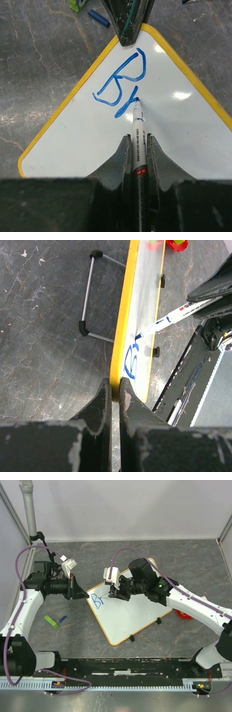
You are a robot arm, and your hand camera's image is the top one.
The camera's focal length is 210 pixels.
[INFO] the marker at column 137, row 130 vs the surface at column 223, row 60 closest: marker at column 137, row 130
[INFO] the surface at column 211, row 175 z distance from camera (centimetres): 18
[INFO] depth reading for the surface at column 33, row 136 (centimetres): 35
[INFO] the surface at column 29, row 37 camera range (centimetres): 39
[INFO] depth reading for the surface at column 35, row 187 (centimetres): 3
[INFO] the surface at column 126, row 155 depth estimate (centimetres): 10
[INFO] the marker at column 137, row 130 / the surface at column 29, row 37 distance (centimetres): 33
